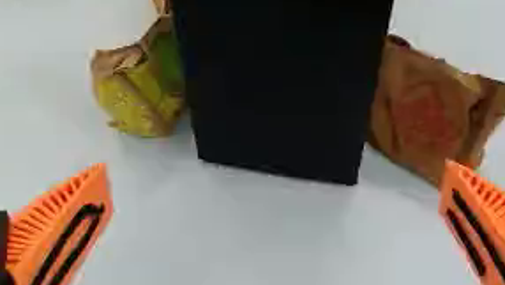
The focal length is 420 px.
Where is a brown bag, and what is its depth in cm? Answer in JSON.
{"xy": [437, 112], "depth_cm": 111.0}
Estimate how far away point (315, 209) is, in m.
1.09
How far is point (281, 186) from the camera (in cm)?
114.3
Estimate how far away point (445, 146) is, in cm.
110.0
